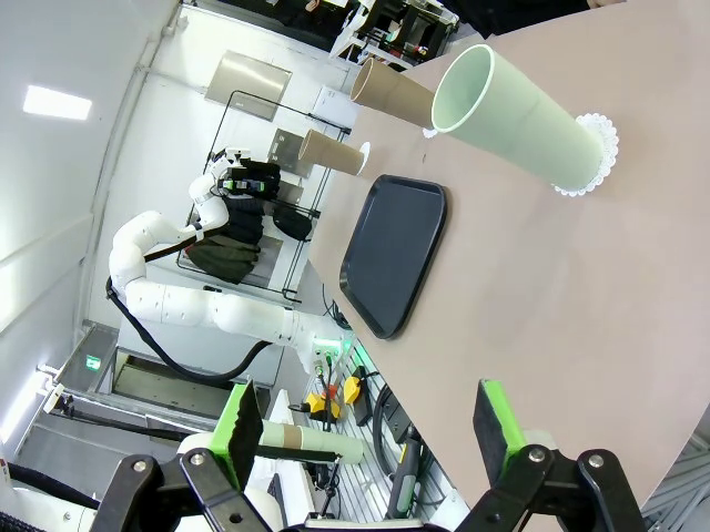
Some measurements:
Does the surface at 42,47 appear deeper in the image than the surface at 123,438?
no
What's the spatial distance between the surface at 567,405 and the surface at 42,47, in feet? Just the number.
9.5
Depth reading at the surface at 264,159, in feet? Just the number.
13.6
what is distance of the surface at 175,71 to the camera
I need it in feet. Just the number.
12.0
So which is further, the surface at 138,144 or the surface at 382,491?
surface at 138,144
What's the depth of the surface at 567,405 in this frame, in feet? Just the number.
1.0
